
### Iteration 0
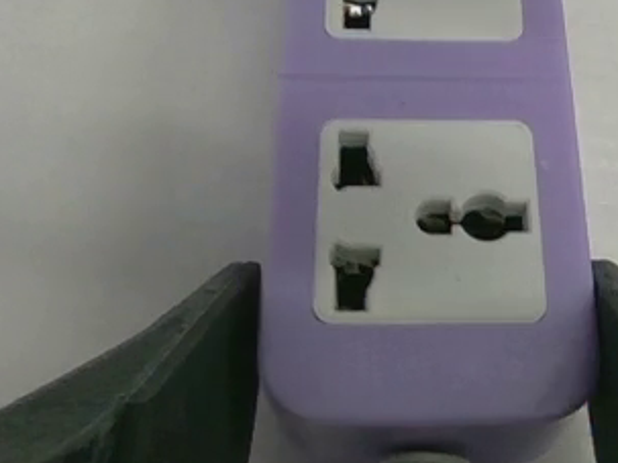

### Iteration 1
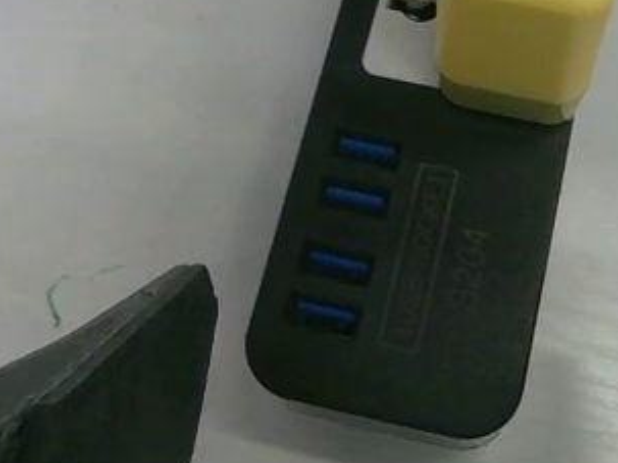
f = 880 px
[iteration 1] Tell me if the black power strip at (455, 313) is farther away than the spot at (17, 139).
no
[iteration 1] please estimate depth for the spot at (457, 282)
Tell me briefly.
Maybe 15.2 centimeters.
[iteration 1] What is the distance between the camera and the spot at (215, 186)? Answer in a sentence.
The camera is 19.8 centimeters from the spot at (215, 186).
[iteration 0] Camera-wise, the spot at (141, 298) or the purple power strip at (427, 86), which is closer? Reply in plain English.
The purple power strip at (427, 86), by the look of it.
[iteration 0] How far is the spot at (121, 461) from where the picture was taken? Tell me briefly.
Roughly 8.4 centimeters from the viewpoint.
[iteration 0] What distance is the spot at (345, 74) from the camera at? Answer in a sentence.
It's roughly 14.3 centimeters from the lens.
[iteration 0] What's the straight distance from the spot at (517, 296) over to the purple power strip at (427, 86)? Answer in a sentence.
They're about 3.8 centimeters apart.
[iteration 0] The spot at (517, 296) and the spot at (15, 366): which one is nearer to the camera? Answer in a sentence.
The spot at (517, 296) is closer to the camera.
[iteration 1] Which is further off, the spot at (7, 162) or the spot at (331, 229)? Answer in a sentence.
It's the spot at (7, 162).
